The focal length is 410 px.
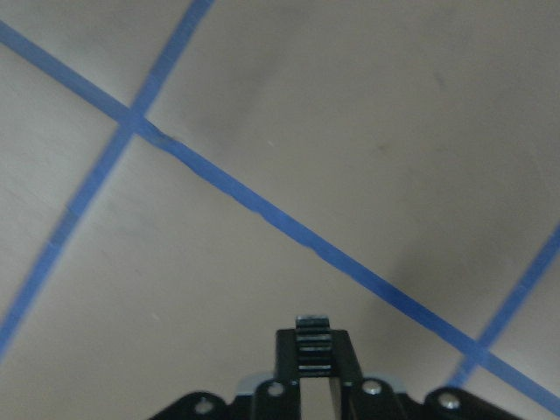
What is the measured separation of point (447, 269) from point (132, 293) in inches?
7.31

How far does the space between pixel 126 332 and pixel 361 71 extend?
20.4 centimetres

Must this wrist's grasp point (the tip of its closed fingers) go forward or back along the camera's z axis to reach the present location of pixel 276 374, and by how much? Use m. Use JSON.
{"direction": "back", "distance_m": 0.032}

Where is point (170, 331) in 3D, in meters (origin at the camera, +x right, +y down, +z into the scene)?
(-0.066, 0.072, 0.242)

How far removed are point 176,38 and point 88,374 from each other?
0.667ft

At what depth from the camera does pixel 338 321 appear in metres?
0.242

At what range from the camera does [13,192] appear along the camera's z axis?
0.765ft

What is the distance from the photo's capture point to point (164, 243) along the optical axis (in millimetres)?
237

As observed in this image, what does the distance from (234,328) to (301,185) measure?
0.308 feet

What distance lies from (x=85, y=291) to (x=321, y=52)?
0.635 feet

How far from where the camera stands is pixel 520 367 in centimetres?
24.5

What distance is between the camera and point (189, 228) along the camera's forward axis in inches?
9.28

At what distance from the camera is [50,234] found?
23.6cm

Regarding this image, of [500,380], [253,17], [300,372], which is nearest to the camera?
[300,372]

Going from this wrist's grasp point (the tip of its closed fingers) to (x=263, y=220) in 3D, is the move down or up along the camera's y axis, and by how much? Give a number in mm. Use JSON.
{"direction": "up", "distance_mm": 51}

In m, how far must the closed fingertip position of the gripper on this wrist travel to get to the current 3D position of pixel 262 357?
0.093

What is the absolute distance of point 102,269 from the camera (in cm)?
23.8

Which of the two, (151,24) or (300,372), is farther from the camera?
(151,24)

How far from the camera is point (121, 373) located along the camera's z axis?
0.245 m

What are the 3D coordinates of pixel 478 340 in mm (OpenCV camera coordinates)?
(118, 78, 243)

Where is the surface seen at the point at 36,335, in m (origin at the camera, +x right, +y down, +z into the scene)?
(-0.147, 0.075, 0.243)

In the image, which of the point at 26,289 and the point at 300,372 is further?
the point at 26,289

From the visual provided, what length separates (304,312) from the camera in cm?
24.1

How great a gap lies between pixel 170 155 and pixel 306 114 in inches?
3.18

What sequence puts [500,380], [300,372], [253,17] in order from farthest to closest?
[500,380], [253,17], [300,372]

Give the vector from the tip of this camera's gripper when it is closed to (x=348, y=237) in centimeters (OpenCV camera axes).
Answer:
(2.7, -4.2, 7.6)

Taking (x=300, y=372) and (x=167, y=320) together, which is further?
(x=167, y=320)
